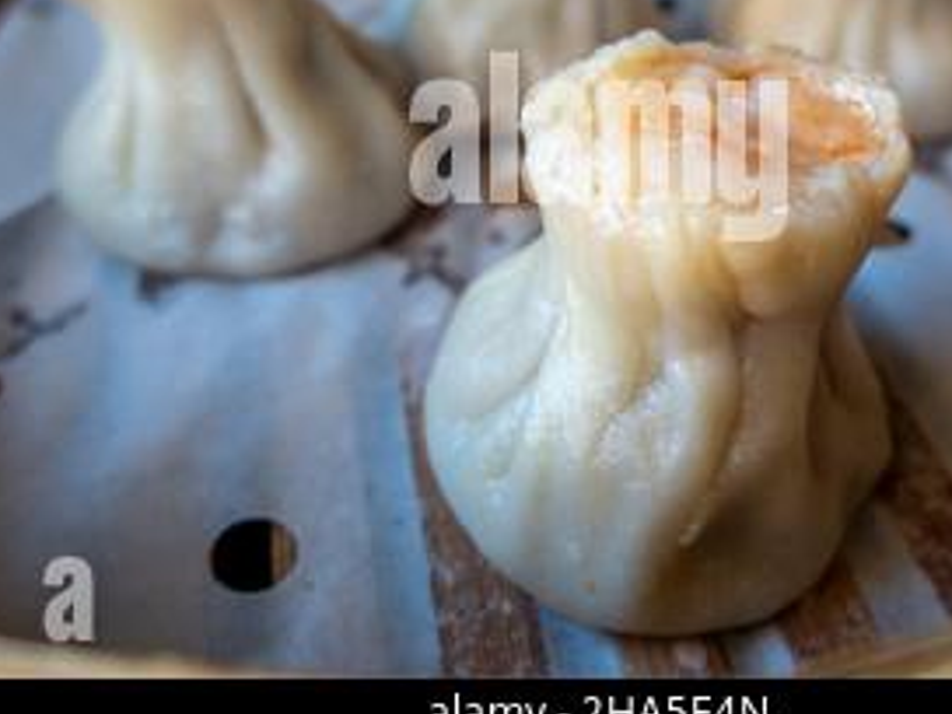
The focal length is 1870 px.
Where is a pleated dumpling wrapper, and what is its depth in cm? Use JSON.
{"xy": [677, 341], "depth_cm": 18.2}
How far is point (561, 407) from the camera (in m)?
0.189
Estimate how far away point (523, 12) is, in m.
0.256
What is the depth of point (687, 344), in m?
0.182
